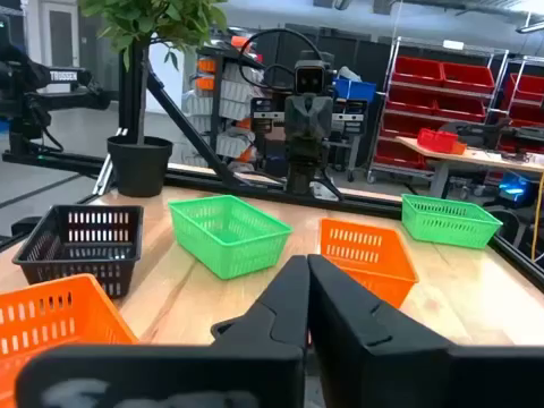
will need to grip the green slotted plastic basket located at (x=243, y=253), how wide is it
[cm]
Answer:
16.3 cm
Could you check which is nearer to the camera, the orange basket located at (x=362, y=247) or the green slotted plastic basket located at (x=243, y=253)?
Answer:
The green slotted plastic basket
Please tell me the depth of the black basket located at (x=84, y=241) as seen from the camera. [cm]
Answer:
47.9 cm
